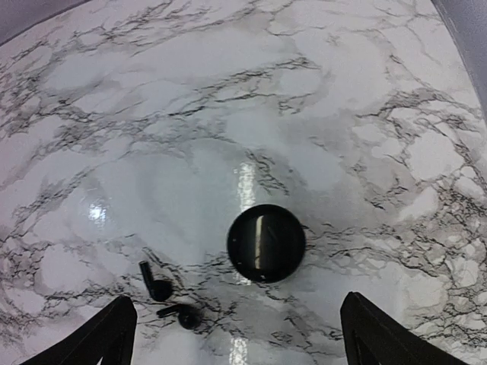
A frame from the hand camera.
- Depth of the round glossy black puck at (266, 242) from the viewer in cm? Format: JSON
- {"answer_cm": 15.3}
- the round glossy black puck at (266, 242), width
Give it in cm. Format: JSON
- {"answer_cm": 4.8}
